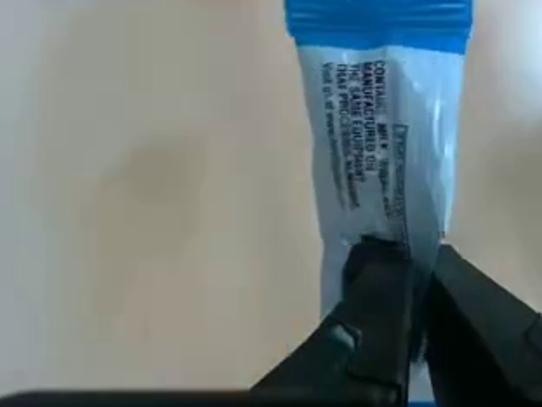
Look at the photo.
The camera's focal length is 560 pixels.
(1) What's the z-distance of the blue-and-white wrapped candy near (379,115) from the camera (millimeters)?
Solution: Approximately 90 mm
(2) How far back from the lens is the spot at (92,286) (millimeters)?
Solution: Approximately 211 mm
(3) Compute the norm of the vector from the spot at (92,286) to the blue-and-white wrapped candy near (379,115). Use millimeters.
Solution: Approximately 150 mm
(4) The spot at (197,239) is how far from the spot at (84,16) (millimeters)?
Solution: Approximately 103 mm
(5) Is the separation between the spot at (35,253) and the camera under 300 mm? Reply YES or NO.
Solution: YES
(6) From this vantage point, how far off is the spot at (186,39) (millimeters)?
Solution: Approximately 246 mm
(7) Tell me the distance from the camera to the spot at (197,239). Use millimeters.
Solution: Approximately 220 mm
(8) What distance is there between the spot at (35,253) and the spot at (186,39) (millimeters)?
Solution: Approximately 103 mm
